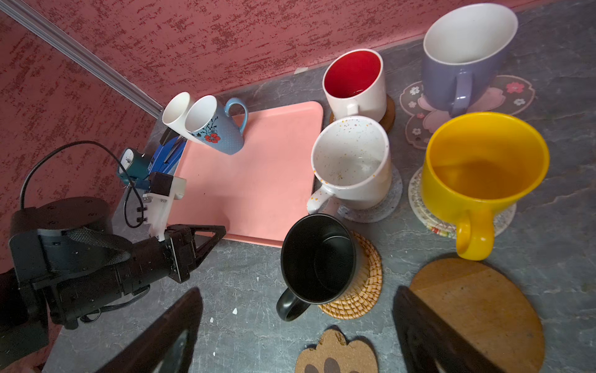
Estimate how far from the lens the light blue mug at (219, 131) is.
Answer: 402 millimeters
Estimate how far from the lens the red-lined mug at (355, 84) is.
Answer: 344 millimeters
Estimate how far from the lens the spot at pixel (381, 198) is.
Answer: 270 millimeters
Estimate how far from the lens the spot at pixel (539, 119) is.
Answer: 258 millimeters
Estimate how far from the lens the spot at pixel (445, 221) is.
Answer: 240 millimeters
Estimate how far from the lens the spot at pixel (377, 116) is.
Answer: 317 millimeters
